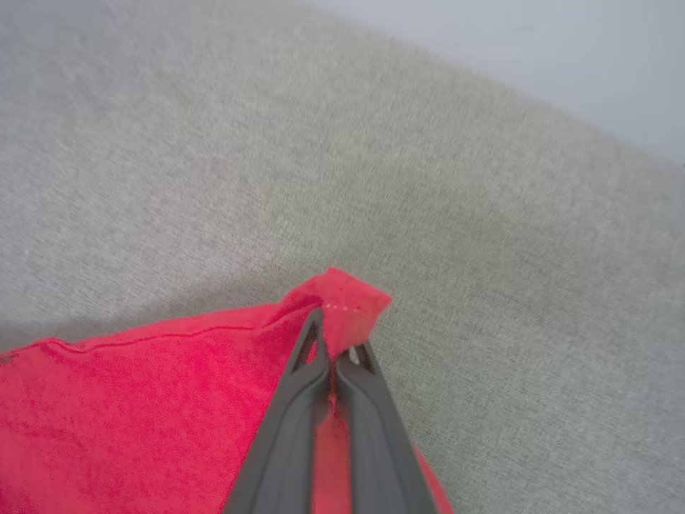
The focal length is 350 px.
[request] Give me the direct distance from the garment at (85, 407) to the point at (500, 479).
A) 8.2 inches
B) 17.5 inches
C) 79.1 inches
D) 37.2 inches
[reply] A
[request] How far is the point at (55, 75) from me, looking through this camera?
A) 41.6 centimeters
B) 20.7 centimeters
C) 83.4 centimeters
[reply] B
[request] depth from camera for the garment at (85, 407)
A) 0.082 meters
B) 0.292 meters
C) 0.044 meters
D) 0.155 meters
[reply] D
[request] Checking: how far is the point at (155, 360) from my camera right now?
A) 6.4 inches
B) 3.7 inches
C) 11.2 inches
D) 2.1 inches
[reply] A
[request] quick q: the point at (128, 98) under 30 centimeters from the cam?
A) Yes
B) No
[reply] A
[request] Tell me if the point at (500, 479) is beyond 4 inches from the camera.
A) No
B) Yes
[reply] B
